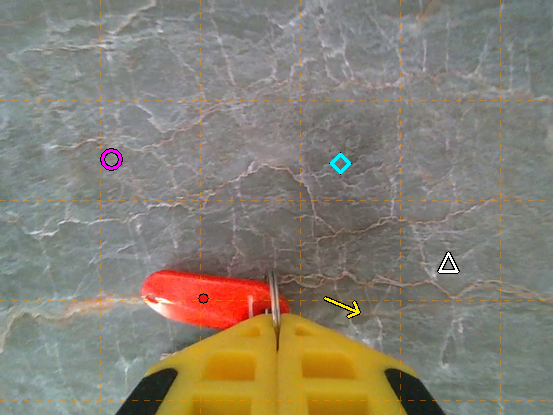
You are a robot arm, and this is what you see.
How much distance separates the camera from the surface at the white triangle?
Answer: around 10.0 centimetres
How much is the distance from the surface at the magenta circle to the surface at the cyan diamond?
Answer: around 7.4 centimetres
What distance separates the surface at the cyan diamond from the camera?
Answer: around 10.0 centimetres
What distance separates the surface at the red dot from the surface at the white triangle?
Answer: around 7.6 centimetres
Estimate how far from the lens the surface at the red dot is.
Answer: around 10.7 centimetres
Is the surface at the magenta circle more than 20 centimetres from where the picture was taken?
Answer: no
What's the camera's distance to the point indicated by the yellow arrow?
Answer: around 10.7 centimetres
